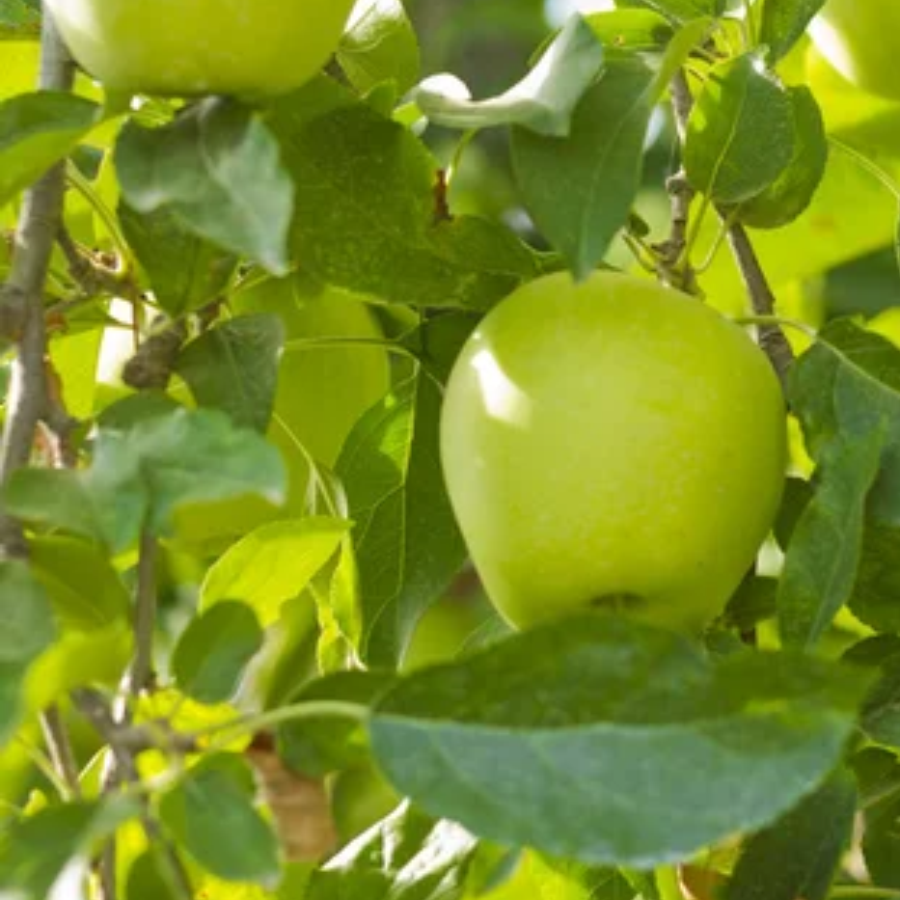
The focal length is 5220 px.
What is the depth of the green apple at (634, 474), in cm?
109.2
